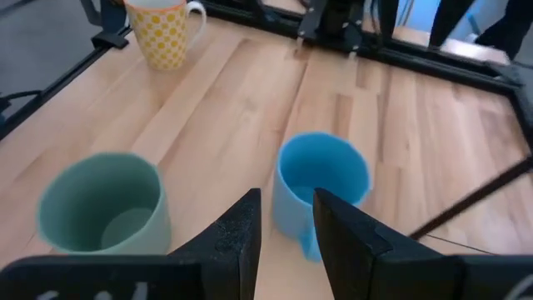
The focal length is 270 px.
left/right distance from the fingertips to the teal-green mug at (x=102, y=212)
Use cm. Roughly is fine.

left by 17 cm

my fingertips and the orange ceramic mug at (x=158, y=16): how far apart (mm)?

about 363 mm

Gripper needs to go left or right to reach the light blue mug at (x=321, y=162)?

right

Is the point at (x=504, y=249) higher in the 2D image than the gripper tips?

no

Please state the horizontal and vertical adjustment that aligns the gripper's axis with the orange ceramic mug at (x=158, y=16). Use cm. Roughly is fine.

left by 16 cm; up by 10 cm

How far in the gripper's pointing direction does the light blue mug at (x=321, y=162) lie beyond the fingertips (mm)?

about 181 mm

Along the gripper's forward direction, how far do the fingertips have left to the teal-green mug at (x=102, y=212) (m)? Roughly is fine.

about 0.13 m

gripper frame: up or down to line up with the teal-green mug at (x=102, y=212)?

down

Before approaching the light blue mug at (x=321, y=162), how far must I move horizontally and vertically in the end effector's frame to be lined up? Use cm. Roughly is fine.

right by 5 cm; down by 6 cm

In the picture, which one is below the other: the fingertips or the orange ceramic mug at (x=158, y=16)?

the fingertips

